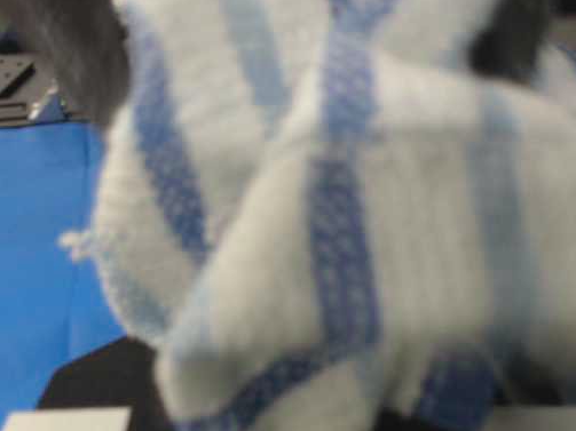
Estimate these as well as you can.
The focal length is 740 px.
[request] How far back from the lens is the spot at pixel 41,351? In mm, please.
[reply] 443 mm
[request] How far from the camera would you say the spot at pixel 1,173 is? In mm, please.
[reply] 571 mm
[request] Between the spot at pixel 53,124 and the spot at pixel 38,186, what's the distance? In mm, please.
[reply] 78 mm
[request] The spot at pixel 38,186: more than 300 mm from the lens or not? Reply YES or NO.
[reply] YES
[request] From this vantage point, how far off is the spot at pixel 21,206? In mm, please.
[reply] 542 mm
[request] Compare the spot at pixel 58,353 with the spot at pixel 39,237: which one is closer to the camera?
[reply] the spot at pixel 58,353
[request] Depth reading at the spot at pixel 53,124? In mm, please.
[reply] 614 mm
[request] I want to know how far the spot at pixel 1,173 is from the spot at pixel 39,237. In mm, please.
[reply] 85 mm
